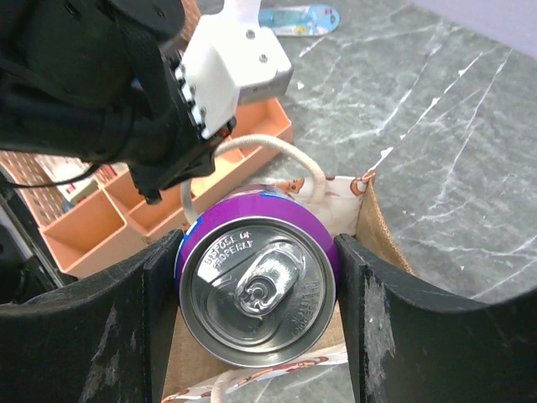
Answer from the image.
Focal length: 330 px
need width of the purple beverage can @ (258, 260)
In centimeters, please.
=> Approximately 6.1cm
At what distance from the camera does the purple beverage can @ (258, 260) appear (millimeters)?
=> Approximately 115mm
